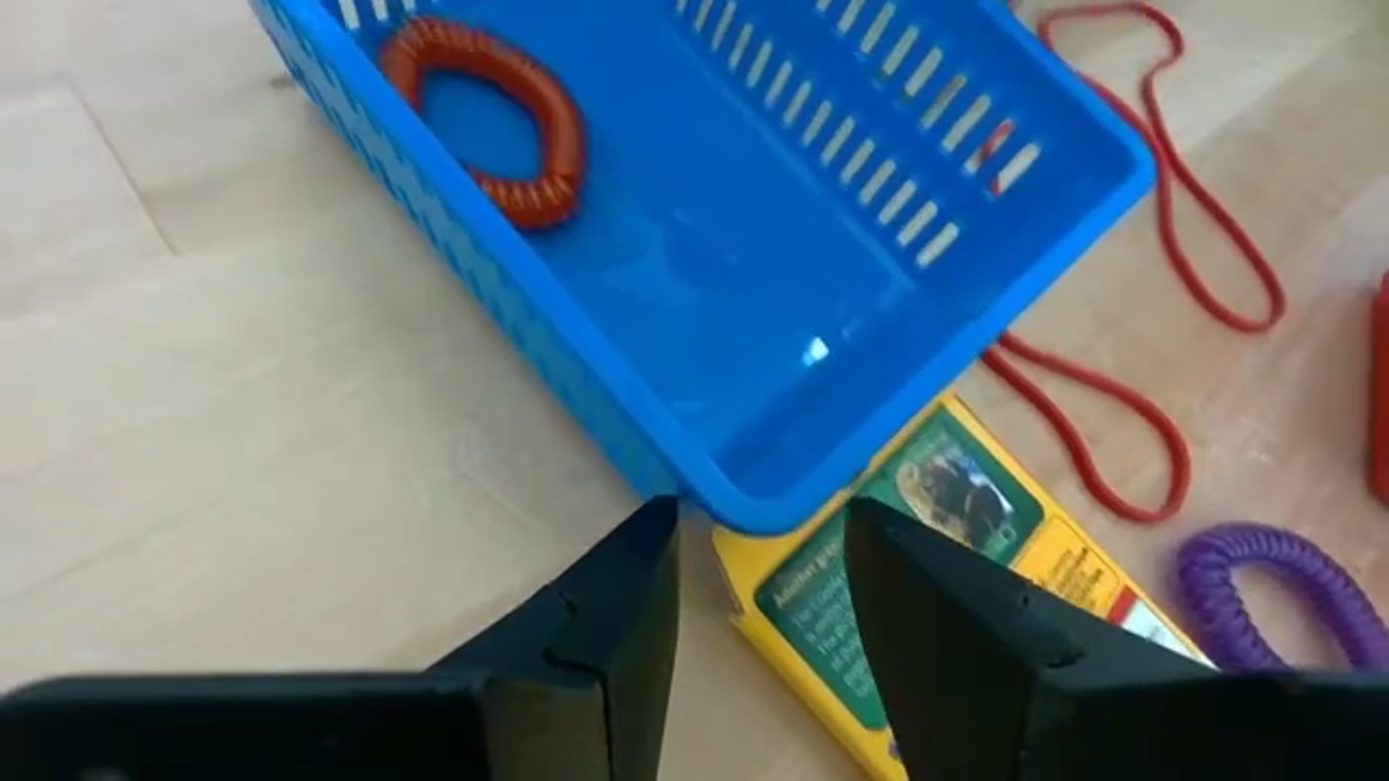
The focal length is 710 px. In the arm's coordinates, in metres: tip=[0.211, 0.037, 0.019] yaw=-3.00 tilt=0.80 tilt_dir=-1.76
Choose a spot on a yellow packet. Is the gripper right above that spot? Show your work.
Yellow packet: pixel (995, 495)
Where the gripper would land: (765, 519)
Error right in the picture ~ 0.058 m
Error up in the picture ~ 0.012 m
Picture right, in the arm's axes = (cos(yaw), sin(yaw)) = (cos(-3.00), sin(-3.00)) = (-0.990, -0.141)
Picture up, in the arm's axes = (-sin(yaw), cos(yaw)) = (0.141, -0.990)
Move = error right * picture right + error up * picture up = 0.058 * (-0.990, -0.141) + 0.012 * (0.141, -0.990) = (-0.056, -0.020) m
Goal = tip + move = (0.211, 0.037) + (-0.056, -0.020) = (0.155, 0.017) m
Distance to move = sqrt((-0.056)**2 + (-0.020)**2) = 0.059 m
Lined up (within 0.02 m)? 0.059 >= 0.02, so no
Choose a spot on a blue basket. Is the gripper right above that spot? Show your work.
Blue basket: pixel (717, 241)
Where the gripper would land: (765, 519)
Error right in the picture ~ 0.003 m
Error up in the picture ~ 0.072 m
Picture right, in the arm's axes = (cos(yaw), sin(yaw)) = (cos(-3.00), sin(-3.00)) = (-0.990, -0.141)
Picture up, in the arm's axes = (-sin(yaw), cos(yaw)) = (0.141, -0.990)
Move = error right * picture right + error up * picture up = 0.003 * (-0.990, -0.141) + 0.072 * (0.141, -0.990) = (0.007, -0.072) m
Goal = tip + move = (0.211, 0.037) + (0.007, -0.072) = (0.218, -0.035) m
Distance to move = sqrt(0.007**2 + (-0.072)**2) = 0.072 m
Lined up (within 0.02 m)? 0.072 >= 0.02, so no
